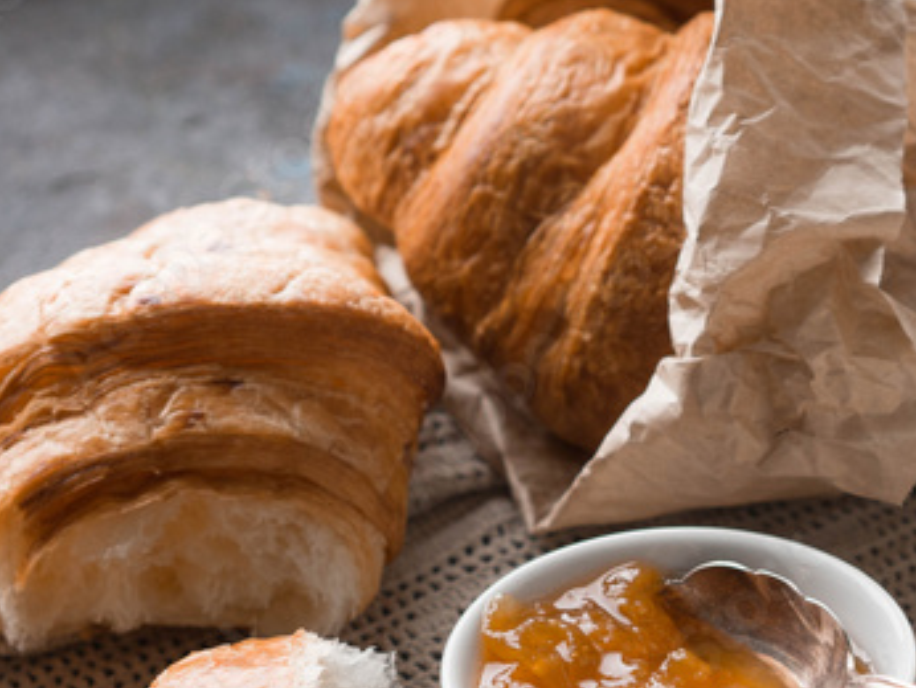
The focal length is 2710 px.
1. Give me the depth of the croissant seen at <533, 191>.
57.5cm.
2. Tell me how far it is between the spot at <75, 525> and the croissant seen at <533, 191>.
12.3cm.
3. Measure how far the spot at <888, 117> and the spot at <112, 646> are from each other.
18.9cm.
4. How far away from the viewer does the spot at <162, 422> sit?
52.8cm.
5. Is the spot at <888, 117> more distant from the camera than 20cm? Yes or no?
Yes.
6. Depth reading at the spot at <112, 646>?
55.4cm.
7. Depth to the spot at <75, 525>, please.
52.8cm.
